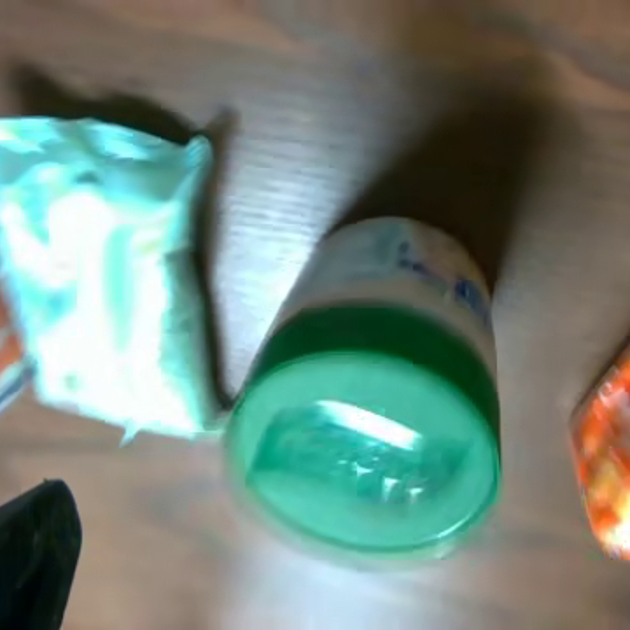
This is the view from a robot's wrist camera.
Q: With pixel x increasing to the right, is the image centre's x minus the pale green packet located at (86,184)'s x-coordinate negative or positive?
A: positive
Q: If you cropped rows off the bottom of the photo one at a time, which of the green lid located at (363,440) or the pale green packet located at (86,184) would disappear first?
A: the green lid
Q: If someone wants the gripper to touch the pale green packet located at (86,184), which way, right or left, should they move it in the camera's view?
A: left
